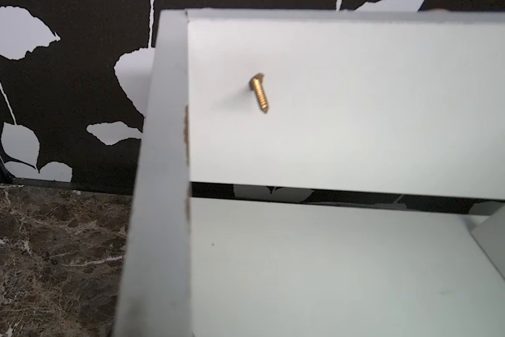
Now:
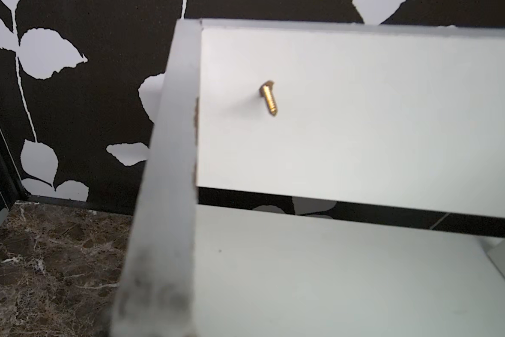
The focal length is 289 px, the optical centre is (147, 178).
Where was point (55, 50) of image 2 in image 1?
[26, 29]
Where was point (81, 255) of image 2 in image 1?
[66, 235]
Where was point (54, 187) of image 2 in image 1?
[37, 169]
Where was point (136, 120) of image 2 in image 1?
[114, 98]
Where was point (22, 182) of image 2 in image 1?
[4, 165]
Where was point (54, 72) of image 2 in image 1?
[27, 52]
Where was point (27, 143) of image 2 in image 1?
[6, 126]
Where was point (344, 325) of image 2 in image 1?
[290, 289]
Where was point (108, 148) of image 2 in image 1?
[88, 128]
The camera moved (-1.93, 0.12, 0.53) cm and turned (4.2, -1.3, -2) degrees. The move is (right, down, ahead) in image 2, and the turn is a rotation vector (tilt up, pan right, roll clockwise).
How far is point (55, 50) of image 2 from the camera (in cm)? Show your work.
Match in image 1: (26, 29)
Lens distortion: small, but non-square pixels can throw off triangulation
Estimated depth ≈ 38.0 cm
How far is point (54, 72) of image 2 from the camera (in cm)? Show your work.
Match in image 1: (27, 52)
Lens distortion: small, but non-square pixels can throw off triangulation
Estimated depth ≈ 40.1 cm
